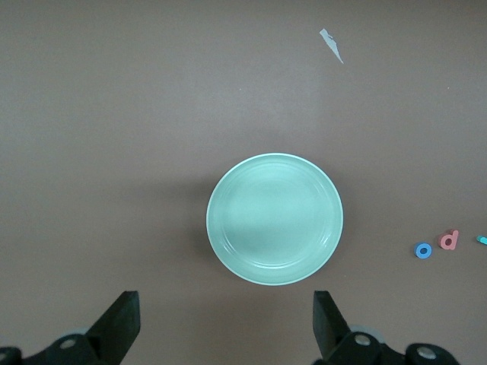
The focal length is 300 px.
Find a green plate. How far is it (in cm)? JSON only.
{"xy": [275, 213], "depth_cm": 44.7}
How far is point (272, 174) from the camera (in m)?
0.436
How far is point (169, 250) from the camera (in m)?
0.458
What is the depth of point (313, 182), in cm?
43.5
